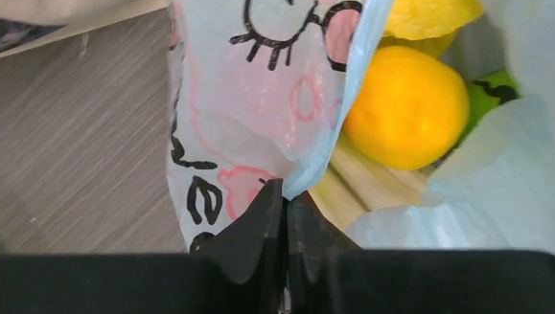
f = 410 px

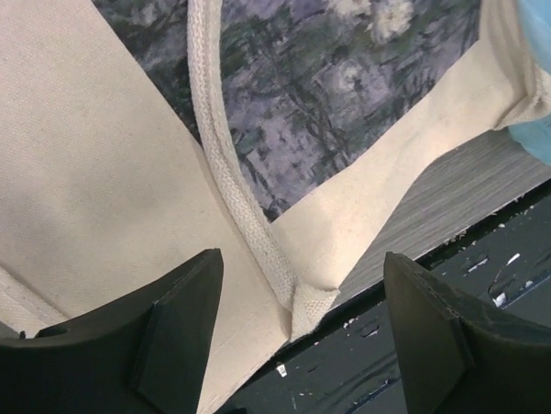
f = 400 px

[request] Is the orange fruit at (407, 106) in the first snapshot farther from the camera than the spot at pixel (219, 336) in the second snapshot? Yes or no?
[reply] yes
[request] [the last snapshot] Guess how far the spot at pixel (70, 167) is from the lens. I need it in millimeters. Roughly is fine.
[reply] 148mm
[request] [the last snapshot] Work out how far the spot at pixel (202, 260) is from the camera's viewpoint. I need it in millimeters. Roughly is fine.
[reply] 131mm
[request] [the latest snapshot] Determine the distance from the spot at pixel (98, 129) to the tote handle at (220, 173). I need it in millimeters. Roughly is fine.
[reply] 47mm
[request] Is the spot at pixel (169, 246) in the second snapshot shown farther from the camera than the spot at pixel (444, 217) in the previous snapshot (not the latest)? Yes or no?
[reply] no
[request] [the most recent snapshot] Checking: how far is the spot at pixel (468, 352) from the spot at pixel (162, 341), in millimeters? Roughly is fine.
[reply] 65mm
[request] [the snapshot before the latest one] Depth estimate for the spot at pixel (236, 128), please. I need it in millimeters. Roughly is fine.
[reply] 142mm
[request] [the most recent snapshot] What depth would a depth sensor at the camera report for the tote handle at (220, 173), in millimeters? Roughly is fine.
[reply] 168mm
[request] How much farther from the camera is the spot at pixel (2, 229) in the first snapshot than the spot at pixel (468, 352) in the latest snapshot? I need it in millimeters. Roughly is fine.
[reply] 303mm
